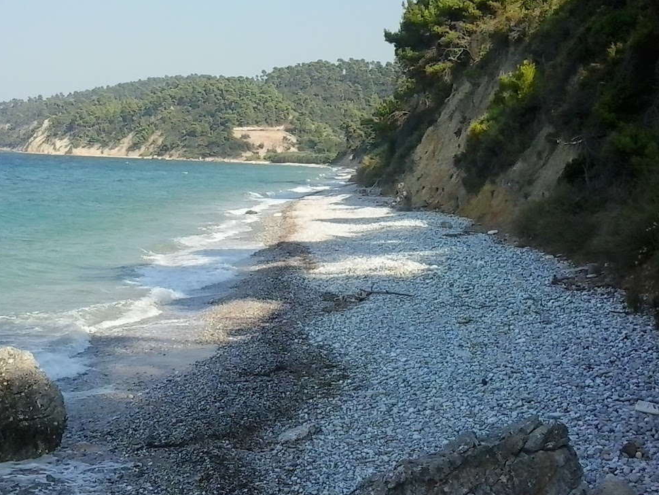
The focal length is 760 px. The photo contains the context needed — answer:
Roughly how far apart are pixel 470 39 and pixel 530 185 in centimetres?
1833

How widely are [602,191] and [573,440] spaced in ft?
37.5

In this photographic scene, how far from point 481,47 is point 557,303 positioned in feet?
90.1

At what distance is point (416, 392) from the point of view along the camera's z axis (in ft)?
35.8

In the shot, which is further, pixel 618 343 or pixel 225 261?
pixel 225 261

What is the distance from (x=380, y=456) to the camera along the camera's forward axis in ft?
29.0

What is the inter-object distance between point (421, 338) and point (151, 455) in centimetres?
574

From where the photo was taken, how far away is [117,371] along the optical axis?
1357 cm

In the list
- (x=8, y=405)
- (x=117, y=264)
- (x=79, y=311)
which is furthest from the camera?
(x=117, y=264)

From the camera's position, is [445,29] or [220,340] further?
[445,29]

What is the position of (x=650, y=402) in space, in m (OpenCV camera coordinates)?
(3.65, 1.76, 9.04)

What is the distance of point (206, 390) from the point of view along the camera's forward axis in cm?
1213

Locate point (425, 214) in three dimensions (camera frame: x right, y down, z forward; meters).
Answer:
(4.22, -1.46, 34.13)

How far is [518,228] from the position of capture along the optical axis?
22924mm

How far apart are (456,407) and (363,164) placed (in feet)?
201

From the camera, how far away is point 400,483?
721 centimetres

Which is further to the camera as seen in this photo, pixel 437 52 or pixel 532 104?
pixel 437 52

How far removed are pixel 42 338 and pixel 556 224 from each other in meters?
12.8

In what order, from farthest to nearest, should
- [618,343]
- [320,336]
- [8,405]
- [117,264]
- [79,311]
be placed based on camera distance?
1. [117,264]
2. [79,311]
3. [320,336]
4. [618,343]
5. [8,405]

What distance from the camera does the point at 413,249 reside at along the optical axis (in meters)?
23.8

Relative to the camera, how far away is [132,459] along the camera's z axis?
9.58 meters

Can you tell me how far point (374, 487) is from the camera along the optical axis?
743 cm

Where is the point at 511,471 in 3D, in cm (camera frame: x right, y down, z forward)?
(165, 204, 712)
